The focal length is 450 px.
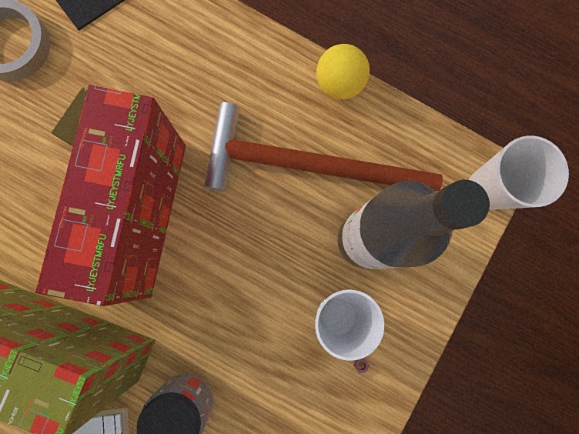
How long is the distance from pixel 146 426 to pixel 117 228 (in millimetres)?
205

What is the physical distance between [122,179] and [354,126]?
31.4 cm

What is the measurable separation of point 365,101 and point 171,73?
26.0cm

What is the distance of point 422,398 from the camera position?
1171mm

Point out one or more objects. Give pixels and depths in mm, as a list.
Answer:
- box (113, 201): 414 mm
- jar (175, 415): 454 mm
- ball (343, 71): 542 mm

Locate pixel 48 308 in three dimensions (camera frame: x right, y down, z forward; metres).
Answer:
(-0.274, 0.104, 0.511)

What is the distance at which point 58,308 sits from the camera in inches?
20.85

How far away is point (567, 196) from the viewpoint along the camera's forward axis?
1.254 meters

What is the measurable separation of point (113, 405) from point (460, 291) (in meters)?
0.453

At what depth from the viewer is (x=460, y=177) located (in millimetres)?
596

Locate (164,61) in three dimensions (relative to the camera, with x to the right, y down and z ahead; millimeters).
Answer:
(-166, -206, 602)

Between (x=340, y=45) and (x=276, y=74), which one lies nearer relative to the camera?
(x=340, y=45)

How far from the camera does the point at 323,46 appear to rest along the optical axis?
1.283m

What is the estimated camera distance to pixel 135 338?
525mm

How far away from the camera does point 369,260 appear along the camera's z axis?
1.491ft

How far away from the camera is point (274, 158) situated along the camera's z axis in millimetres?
566

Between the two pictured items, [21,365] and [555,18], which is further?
[555,18]

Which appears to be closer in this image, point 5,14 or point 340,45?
point 340,45
